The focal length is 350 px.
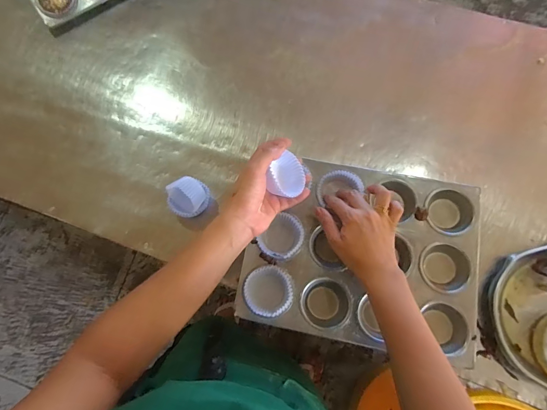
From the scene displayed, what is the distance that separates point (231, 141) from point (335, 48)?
26.0 cm

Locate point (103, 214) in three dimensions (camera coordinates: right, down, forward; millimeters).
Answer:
(-287, 16, 566)

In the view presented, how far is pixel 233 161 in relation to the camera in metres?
0.591

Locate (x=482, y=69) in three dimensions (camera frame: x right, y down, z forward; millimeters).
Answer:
(365, -240, 631)

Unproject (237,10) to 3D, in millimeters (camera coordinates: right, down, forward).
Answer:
(-68, -365, 635)

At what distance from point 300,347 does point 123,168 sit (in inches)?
40.49

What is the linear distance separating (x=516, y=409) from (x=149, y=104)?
100.0cm

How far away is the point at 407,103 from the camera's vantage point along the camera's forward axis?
0.621 meters

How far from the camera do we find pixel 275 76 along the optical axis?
624mm

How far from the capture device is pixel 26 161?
1.923 feet

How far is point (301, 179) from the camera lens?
492mm

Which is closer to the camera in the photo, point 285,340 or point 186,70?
point 186,70

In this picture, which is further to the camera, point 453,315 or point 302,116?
point 302,116

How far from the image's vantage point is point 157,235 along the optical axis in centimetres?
54.9

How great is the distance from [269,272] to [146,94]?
379 mm

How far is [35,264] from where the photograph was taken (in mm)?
1392

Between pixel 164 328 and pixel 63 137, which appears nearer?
pixel 164 328

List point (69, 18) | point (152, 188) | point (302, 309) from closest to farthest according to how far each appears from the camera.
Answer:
point (302, 309) < point (152, 188) < point (69, 18)

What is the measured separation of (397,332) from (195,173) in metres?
0.377

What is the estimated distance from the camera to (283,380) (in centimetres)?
46.6

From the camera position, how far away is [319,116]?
23.87 inches

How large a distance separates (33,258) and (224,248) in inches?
54.51

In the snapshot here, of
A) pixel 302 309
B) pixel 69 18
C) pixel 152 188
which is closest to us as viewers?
pixel 302 309
